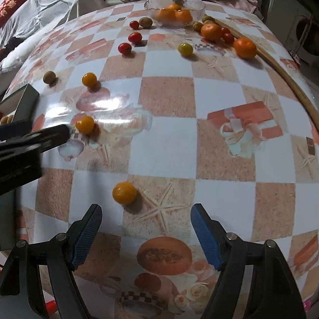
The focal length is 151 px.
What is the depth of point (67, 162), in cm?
16.6
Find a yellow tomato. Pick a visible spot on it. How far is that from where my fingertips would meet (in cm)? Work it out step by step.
Where the fingertips would meet: at (146, 209), depth ≈ 12.9 cm
Yellow tomato: at (124, 193), depth ≈ 12.9 cm
Forward = object depth - fingertip depth = 12.9 - 12.9 = 0.0 cm
Right of the fingertips ≈ -1.9 cm
Down from the fingertips ≈ -1.4 cm
Straight-line distance = sqrt(forward^2 + right^2 + down^2) = sqrt(0.0^2 + (-1.9)^2 + (-1.4)^2) = 2.4 cm
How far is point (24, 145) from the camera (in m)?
0.075
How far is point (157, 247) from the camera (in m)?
0.129
